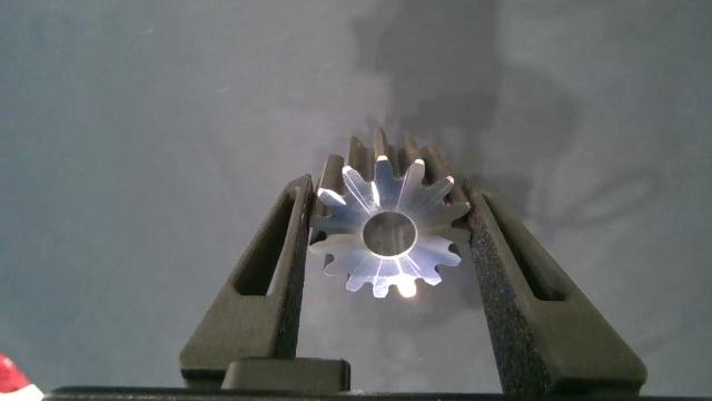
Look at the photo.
d(the spot at (401,87), the larger gear near (386,232))	3 in
the larger gear near (386,232) depth (from camera)	4 in
depth to the spot at (58,305)	11 in
